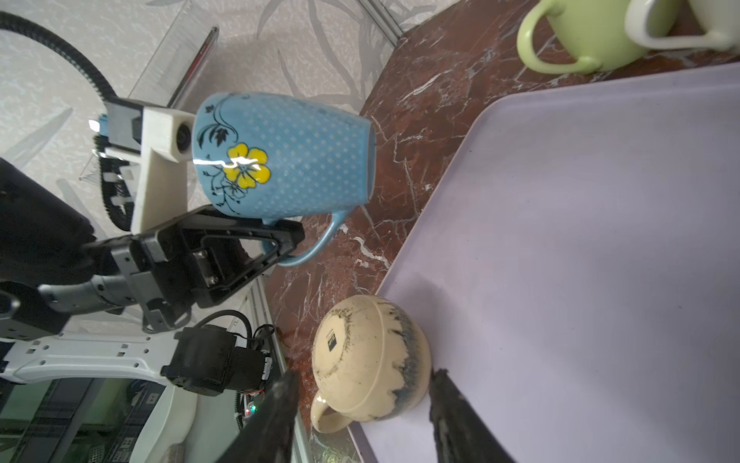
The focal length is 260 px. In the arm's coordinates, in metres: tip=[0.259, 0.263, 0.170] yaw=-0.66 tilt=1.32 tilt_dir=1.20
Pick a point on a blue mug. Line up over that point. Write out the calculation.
Blue mug: at (283, 153)
Spot straight below the gripper: (528, 425)
Offset right in the picture ≈ -0.015 m
Offset up in the picture ≈ 0.109 m
Picture right, in the arm's axes = (cos(yaw), sin(yaw)) = (cos(-0.66), sin(-0.66)) = (0.790, -0.613)
Picture up, in the arm's axes = (-sin(yaw), cos(yaw)) = (0.613, 0.790)
Move = offset right × picture right + offset up × picture up = -0.015 × (0.790, -0.613) + 0.109 × (0.613, 0.790) = (0.055, 0.095) m
Goal = tip + move = (0.259, 0.263) + (0.055, 0.095) = (0.314, 0.358) m
Length of the move = √(0.055² + 0.095²) = 0.110 m
Lined up before moving (within 0.02 m)? 0.110 ≥ 0.02, so no
